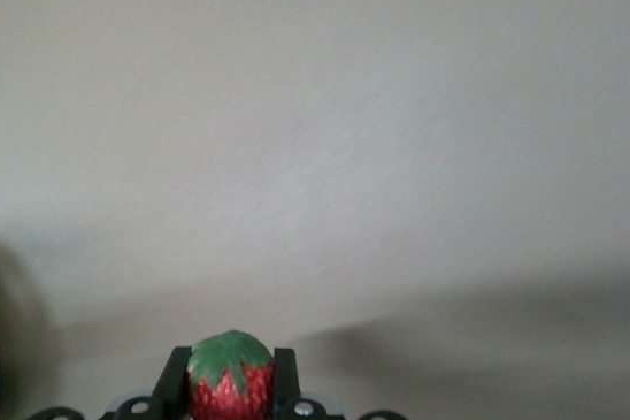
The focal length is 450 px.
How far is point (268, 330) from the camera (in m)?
0.234
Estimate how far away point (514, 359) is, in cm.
19.2
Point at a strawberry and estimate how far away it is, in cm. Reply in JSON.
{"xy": [231, 389], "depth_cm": 13.1}
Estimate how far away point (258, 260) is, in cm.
23.6
